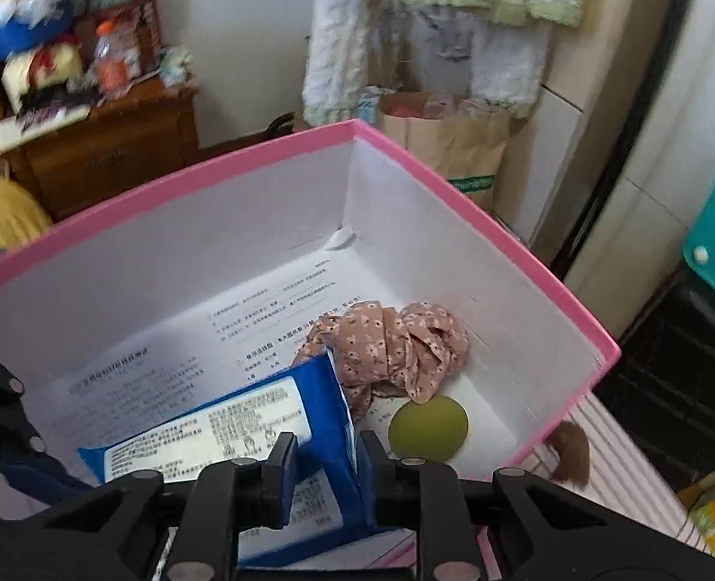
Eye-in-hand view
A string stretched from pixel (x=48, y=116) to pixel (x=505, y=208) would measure 45.1 inches.
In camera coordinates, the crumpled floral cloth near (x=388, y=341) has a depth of 8.4 inches.
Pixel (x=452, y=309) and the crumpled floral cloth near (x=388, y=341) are 2.3 inches apart.
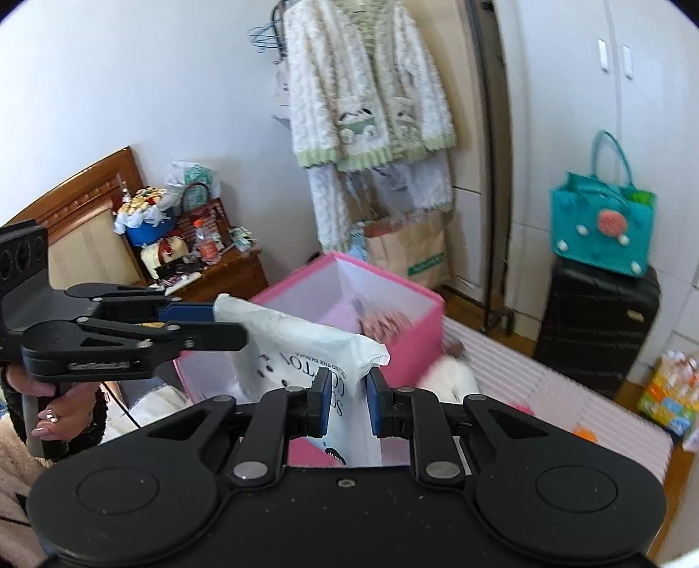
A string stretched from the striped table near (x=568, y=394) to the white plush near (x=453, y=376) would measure 6.7 inches.
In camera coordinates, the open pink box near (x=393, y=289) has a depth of 16.1 inches.
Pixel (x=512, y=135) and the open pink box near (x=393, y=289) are 30.0 inches apart.
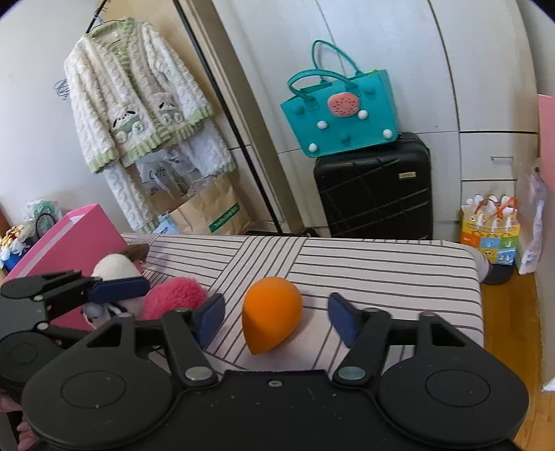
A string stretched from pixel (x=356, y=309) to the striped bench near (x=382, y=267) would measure 3.1 inches.
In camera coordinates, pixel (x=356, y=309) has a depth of 4.4 inches.
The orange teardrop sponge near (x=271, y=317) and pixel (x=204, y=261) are 5.7 inches apart.
